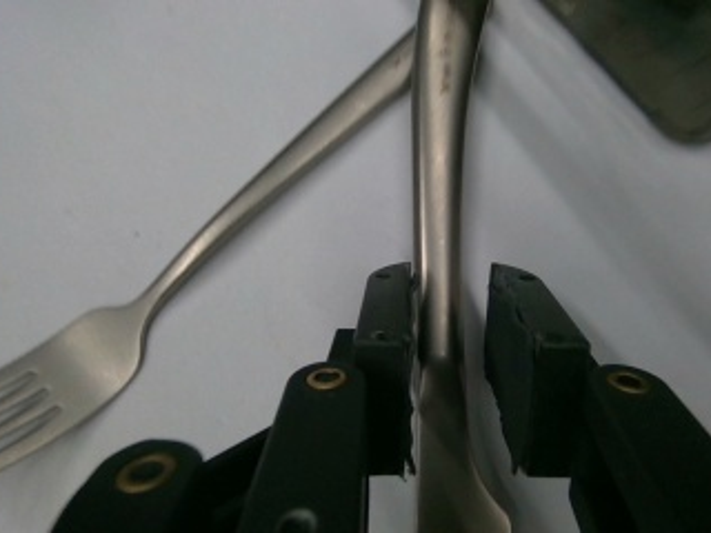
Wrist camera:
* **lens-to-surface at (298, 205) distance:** 13.0 cm
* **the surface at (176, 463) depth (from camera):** 5.8 cm
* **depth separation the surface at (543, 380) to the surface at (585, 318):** 4.3 cm
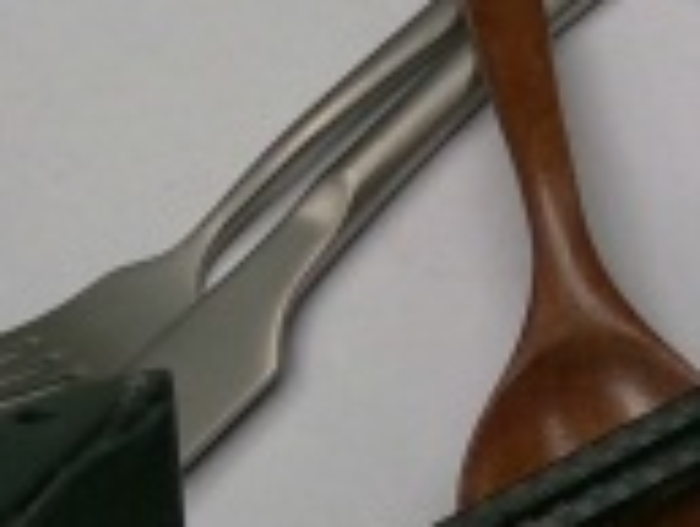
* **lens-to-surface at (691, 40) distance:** 21.5 cm
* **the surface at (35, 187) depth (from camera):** 23.3 cm
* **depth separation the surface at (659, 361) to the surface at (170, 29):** 10.4 cm
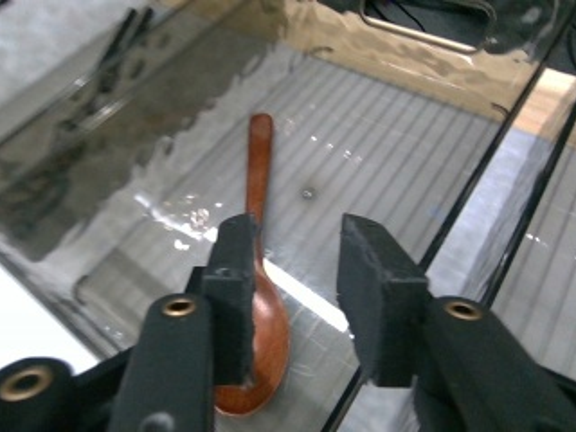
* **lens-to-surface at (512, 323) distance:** 18.9 cm
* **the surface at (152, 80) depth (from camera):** 18.9 cm
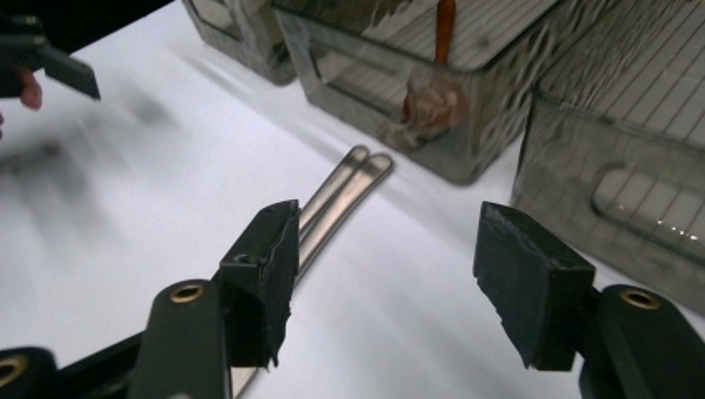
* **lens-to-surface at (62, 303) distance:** 21.5 cm
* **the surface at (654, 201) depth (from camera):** 17.6 cm
